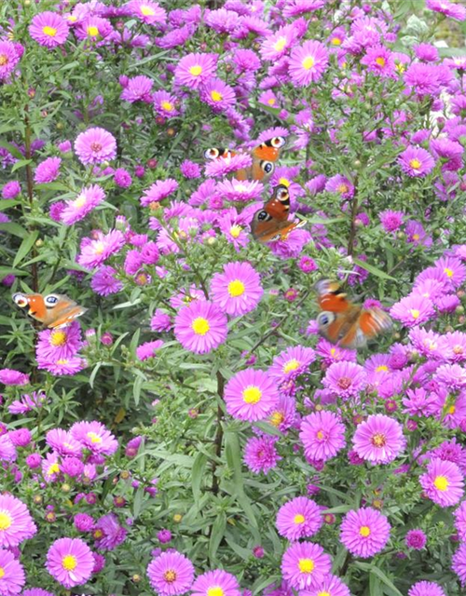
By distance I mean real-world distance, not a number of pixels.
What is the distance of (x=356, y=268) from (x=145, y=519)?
121cm

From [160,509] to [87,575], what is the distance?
0.39 m

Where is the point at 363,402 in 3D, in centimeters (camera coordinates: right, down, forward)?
(34, 27, 250)

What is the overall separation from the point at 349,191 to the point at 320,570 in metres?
1.42

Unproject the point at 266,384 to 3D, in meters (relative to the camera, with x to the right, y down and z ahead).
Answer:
(0.08, 0.21, 2.34)

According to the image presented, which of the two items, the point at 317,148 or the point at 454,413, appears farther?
the point at 317,148

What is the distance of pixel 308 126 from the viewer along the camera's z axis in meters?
3.60

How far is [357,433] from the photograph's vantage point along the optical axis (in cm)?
235

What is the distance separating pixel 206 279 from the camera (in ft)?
8.07

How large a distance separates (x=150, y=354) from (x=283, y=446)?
0.47m

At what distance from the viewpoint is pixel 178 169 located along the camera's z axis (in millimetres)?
3871

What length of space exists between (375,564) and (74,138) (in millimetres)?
2208

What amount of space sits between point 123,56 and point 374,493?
2.28m

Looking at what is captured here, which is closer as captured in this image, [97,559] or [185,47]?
[97,559]

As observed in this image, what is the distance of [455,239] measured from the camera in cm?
342

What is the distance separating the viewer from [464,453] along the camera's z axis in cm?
255

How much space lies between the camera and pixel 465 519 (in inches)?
95.0

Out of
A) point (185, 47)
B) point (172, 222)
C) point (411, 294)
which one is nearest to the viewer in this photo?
point (172, 222)

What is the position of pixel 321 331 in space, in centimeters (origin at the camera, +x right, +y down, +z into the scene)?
(23, 9, 252)

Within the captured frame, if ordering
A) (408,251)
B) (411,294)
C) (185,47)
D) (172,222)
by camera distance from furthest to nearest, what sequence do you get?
1. (185,47)
2. (408,251)
3. (411,294)
4. (172,222)

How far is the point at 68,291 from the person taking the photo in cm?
365

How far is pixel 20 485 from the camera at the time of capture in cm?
260

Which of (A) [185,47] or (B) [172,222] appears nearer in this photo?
(B) [172,222]
